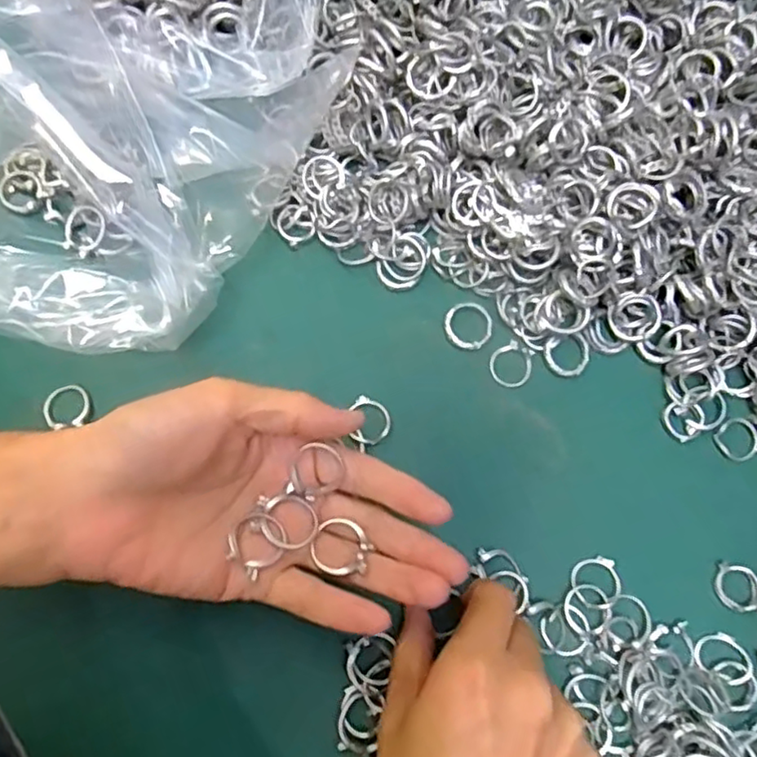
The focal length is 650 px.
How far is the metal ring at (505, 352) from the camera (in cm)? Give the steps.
Edges: (512, 339), (511, 389)
Real size ≈ 2.4 cm
Size in the image = √((512 − 511)² + (389 − 339)²) = 50 px
Distance = focal length × real size / size in the image = 650 × 2.4 / 50 = 31.2 cm
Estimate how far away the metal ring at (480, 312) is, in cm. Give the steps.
Edges: (443, 326), (492, 326)
Real size ≈ 2.5 cm
Size in the image = 492 − 443 = 49 px
Distance = focal length × real size / size in the image = 650 × 2.5 / 49 = 33.2 cm
